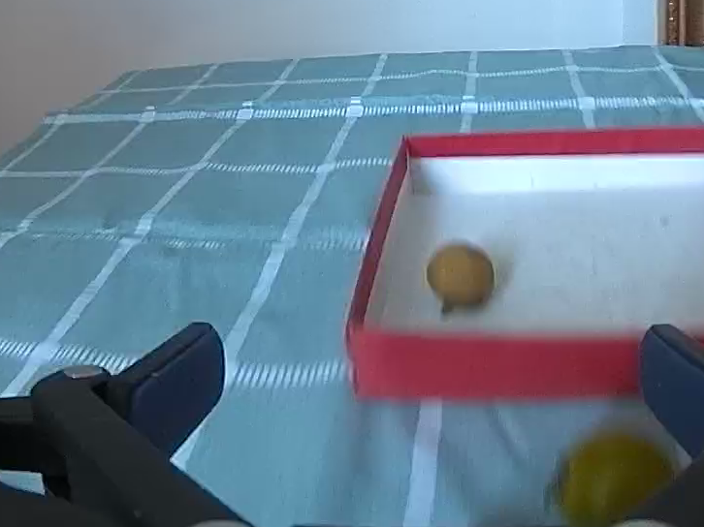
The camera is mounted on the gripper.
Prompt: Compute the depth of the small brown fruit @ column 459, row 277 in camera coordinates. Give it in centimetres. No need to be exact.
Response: 30 centimetres

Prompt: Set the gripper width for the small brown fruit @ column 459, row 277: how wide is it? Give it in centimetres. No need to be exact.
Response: 3 centimetres

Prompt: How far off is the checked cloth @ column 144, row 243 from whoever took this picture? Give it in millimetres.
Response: 381 millimetres

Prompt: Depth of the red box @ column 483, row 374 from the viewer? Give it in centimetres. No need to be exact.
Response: 25 centimetres

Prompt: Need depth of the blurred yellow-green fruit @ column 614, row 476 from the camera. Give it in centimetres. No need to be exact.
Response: 18 centimetres

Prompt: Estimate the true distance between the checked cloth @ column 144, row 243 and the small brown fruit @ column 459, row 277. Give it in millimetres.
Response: 192 millimetres

